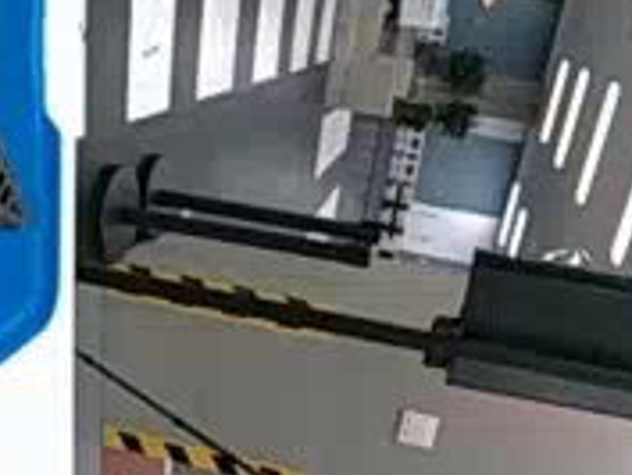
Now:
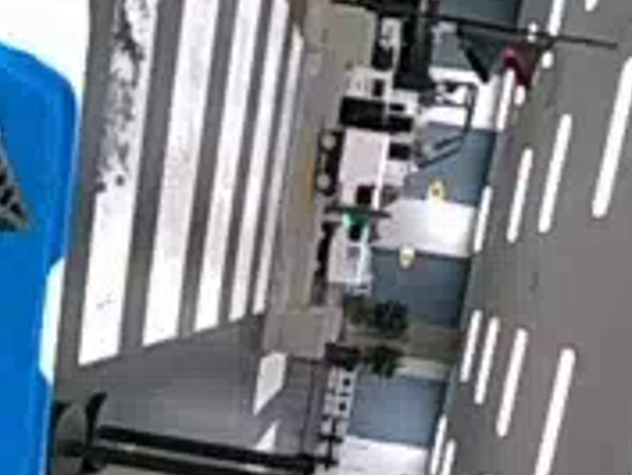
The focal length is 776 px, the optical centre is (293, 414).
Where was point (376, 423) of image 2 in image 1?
[445, 188]
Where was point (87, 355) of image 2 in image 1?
[135, 111]
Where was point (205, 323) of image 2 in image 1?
[263, 74]
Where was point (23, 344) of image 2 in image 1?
[20, 69]
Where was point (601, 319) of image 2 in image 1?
out of view
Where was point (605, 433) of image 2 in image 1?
out of view
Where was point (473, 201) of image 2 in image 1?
out of view
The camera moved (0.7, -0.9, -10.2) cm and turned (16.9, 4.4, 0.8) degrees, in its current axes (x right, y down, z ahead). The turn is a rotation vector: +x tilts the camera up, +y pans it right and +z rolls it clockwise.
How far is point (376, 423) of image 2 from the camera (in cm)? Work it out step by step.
Match in image 1: (445, 188)
Lens distortion: small
Corrected for the turn = (445, 188) rotated by (-16.9, -4.4, -0.8) degrees = (377, 423)
Shift in x = 377 - 376 = 1 px, too small to triangulate
Depth by eye ~ 981.9 cm
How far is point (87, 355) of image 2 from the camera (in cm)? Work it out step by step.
Match in image 1: (135, 111)
Lens distortion: small
Corrected for the turn = (135, 111) rotated by (-16.9, -4.4, -0.8) degrees = (82, 353)
Shift in x = 82 - 87 = -5 px, too small to triangulate
Depth by eye ~ 290.0 cm
